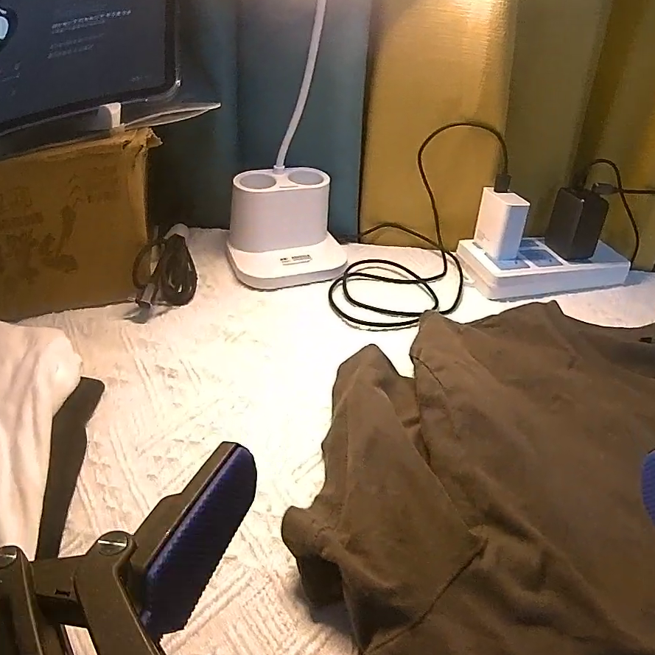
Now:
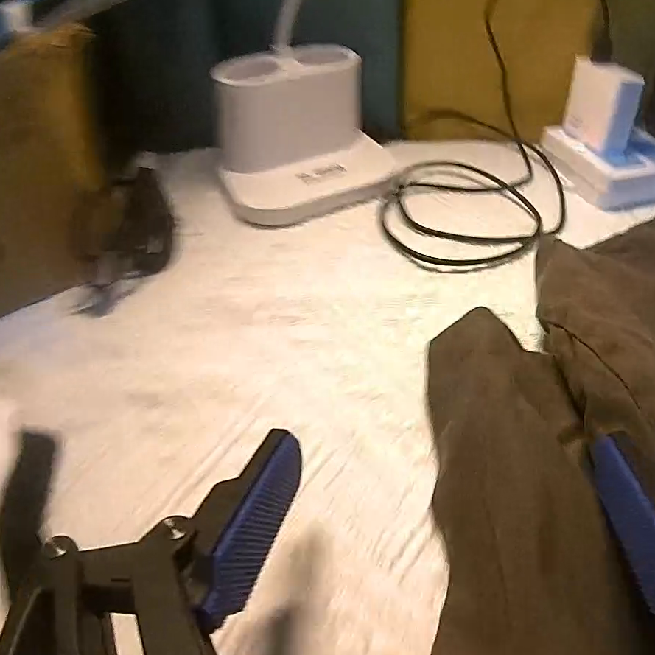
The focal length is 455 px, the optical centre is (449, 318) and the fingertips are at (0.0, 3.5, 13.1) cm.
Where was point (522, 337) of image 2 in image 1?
[403, 371]
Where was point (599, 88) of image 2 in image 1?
[495, 210]
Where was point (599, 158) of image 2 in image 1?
[492, 262]
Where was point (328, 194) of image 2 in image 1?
[298, 273]
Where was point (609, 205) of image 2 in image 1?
[497, 297]
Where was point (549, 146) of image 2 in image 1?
[461, 253]
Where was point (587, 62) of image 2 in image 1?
[491, 191]
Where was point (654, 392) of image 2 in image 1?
[483, 417]
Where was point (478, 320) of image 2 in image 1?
[370, 352]
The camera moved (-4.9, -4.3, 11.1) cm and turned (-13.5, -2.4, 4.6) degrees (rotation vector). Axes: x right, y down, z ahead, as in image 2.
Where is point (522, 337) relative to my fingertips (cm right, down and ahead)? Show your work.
In image 1: (403, 371)
Lens distortion: small
Corrected for the turn = (403, 371) rotated by (13.5, 2.4, -4.6) degrees = (422, 266)
Shift in x = 422 − 522 = -100 px
Pixels from centre = 422 − 449 = -27 px
Depth = (focal length × move right − pixels from centre × move ahead) ÷ shift = (455 × (-4.9) − (-27) × 11.1) ÷ (-100) = (-2229.5 − (-299.7)) ÷ (-100) = -1929.8 ÷ (-100) = 19.3 cm
Right of the camera = (x − centre x) × depth ÷ focal length = (522 − 449) × 19.3 ÷ 455 = 3.1 cm
Down from the camera = (y − centre y) × depth ÷ focal length = (337 − 318) × 19.3 ÷ 455 = 0.8 cm
Offset = (right, down, depth) − fingertips = (3.1, 0.8, 19.3) − (0.0, 3.5, 13.1) = (3.1, -2.7, 6.2) cm
Between the fingers? no
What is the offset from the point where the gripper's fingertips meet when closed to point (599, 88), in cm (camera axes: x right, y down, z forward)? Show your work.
In image 1: (495, 210)
Lens distortion: too large to triangulate
Depth by eye ≈ 25.3 cm
Right of the camera ≈ 9.6 cm
Down from the camera ≈ -14.8 cm
Offset = (right, down, depth) − fingertips = (9.6, -14.8, 25.3) − (0.0, 3.5, 13.1) = (9.6, -18.3, 12.2) cm
Between the fingers? no
